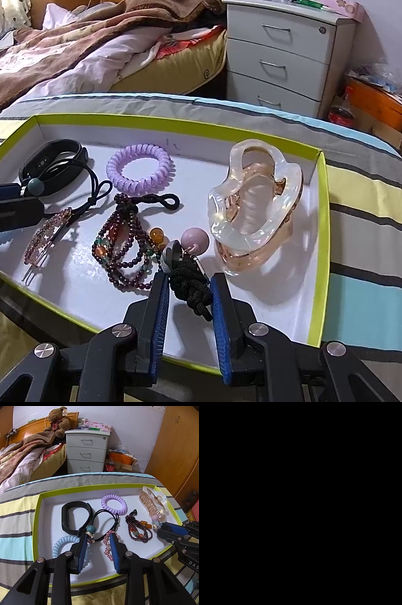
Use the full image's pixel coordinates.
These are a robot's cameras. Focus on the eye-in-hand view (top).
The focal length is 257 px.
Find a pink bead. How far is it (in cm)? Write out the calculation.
Location: (196, 242)
Edge pixels: (180, 241), (209, 241)
Apparent span = 209 - 180 = 29 px
True span ≈ 1.5 cm
Distance from the camera = focal length * true span / apparent span = 257 * 1.5 / 29 = 13.3 cm
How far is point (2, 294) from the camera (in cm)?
13.9
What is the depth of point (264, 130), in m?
0.224
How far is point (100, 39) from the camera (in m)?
0.588
